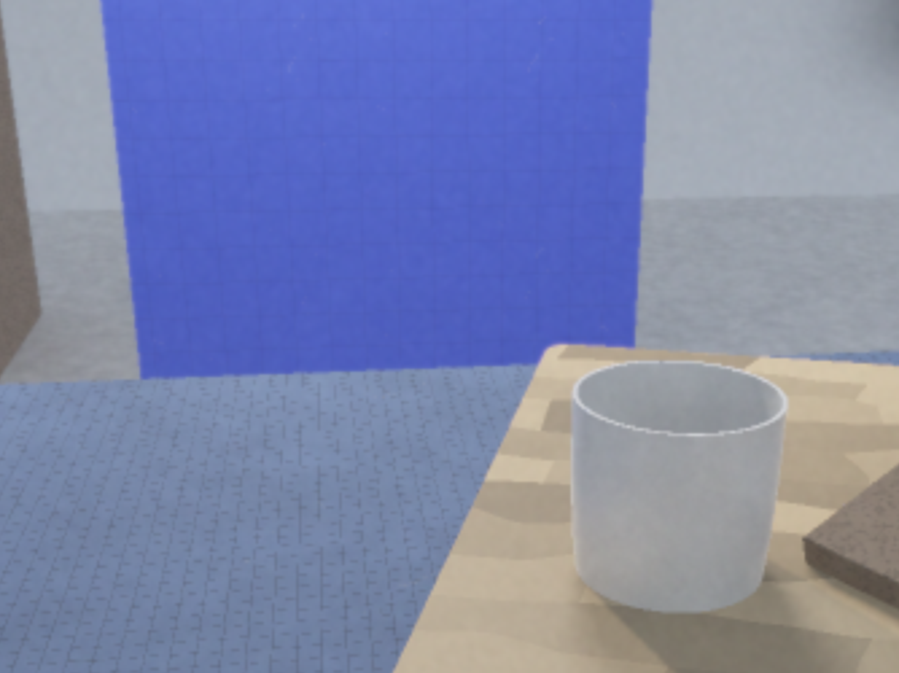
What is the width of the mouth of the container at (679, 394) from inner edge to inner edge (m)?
0.07 meters

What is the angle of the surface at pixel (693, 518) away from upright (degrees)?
2 deg

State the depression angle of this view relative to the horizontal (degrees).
18 deg

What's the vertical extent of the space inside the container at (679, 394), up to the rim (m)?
0.06 meters

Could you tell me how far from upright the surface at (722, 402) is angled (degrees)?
0 deg

